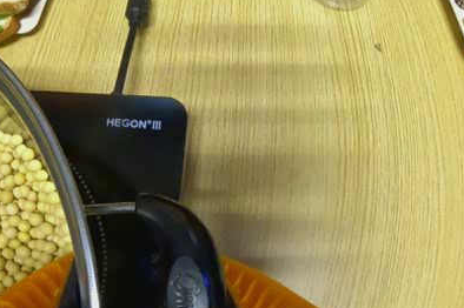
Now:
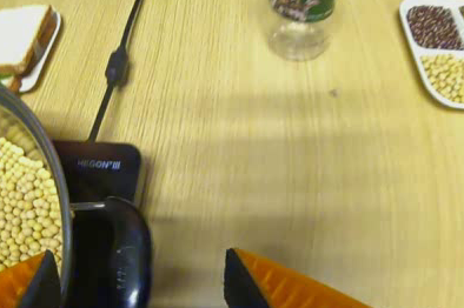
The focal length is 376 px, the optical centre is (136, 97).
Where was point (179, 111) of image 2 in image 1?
[213, 57]
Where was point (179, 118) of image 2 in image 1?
[213, 65]
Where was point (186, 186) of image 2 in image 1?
[228, 145]
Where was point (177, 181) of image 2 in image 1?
[217, 140]
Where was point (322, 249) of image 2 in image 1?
[375, 214]
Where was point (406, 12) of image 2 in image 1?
out of view
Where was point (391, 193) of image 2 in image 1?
[438, 158]
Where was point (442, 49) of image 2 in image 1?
out of view
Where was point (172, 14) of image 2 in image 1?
out of view
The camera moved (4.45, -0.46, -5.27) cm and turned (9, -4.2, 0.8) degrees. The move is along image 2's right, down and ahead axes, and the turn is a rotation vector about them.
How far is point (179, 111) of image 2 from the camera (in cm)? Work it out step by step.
In image 1: (213, 57)
Lens distortion: too large to triangulate
Depth by eye ≈ 34.9 cm
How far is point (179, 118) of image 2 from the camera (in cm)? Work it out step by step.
In image 1: (213, 65)
Lens distortion: too large to triangulate
Depth by eye ≈ 34.4 cm
